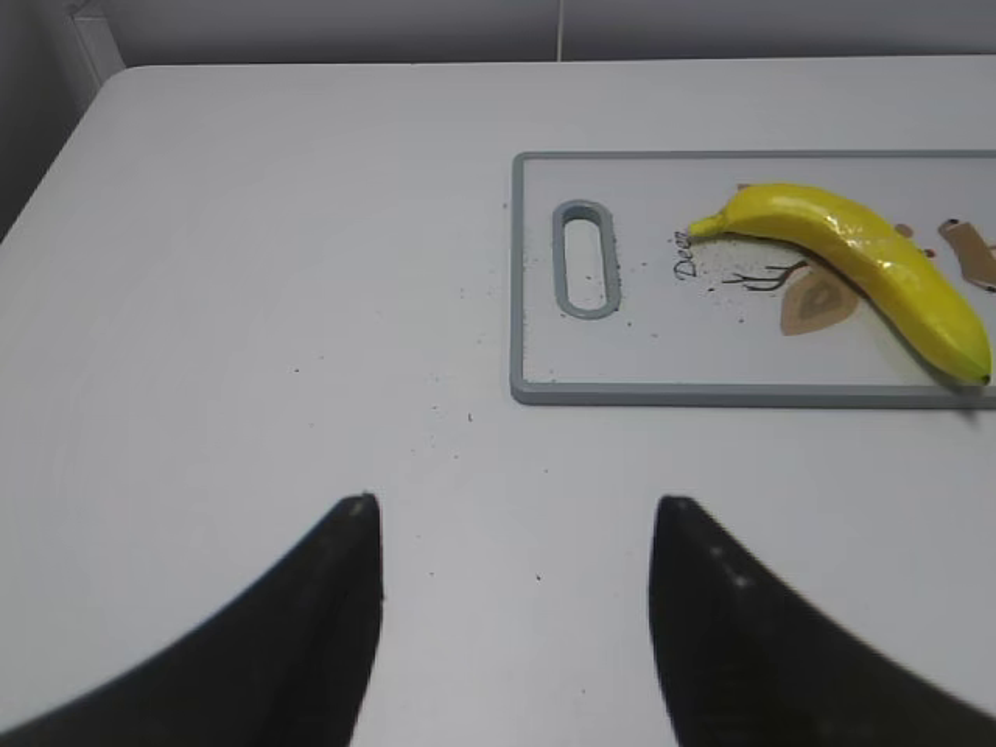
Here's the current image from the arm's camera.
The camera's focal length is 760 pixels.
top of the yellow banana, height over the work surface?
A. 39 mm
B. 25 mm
A. 39 mm
